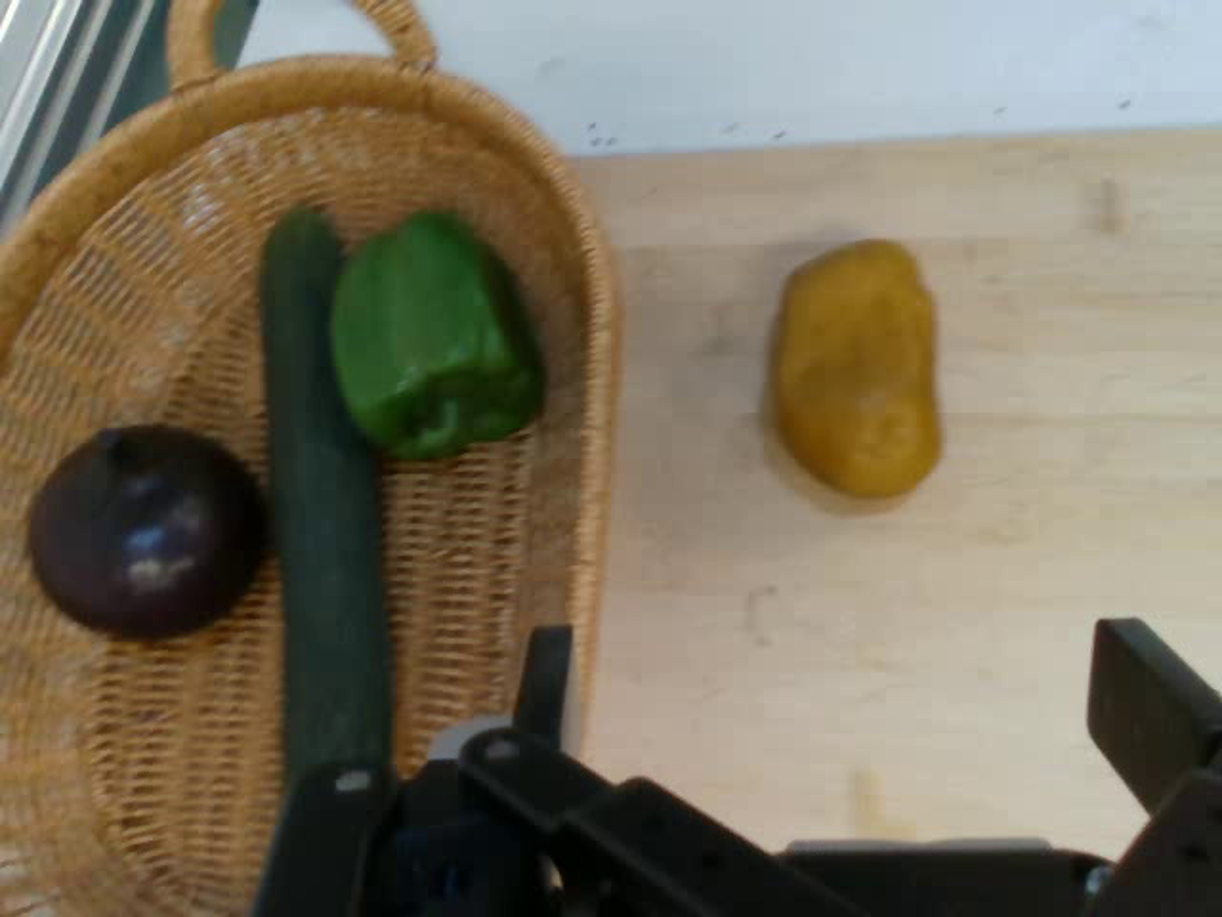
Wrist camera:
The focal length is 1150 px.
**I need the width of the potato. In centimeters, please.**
Around 5.6 centimetres

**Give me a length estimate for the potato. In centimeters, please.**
Around 9.1 centimetres

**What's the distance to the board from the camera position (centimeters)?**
Around 39.9 centimetres

